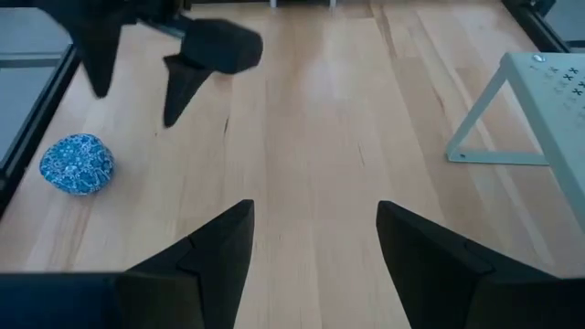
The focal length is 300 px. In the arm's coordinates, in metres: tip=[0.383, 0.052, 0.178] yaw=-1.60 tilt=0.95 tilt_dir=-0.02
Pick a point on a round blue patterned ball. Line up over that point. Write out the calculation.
Round blue patterned ball: at (76, 167)
Where the gripper would land: (307, 300)
Gap right in the picture ≈ -0.231 m
Gap up in the picture ≈ 0.116 m
Picture right, in the arm's axes = (cos(yaw), sin(yaw)) = (cos(-1.60), sin(-1.60)) = (-0.029, -1.000)
Picture up, in the arm's axes = (-sin(yaw), cos(yaw)) = (1.000, -0.029)
Move = gap right × picture right + gap up × picture up = -0.231 × (-0.029, -1.000) + 0.116 × (1.000, -0.029) = (0.123, 0.228) m
New position = tip + move = (0.383, 0.052) + (0.123, 0.228) = (0.506, 0.280) m
Distance to move = √(0.123² + 0.228²) = 0.259 m
Already lined up (within 0.02 m)? 0.259 ≥ 0.02, so no
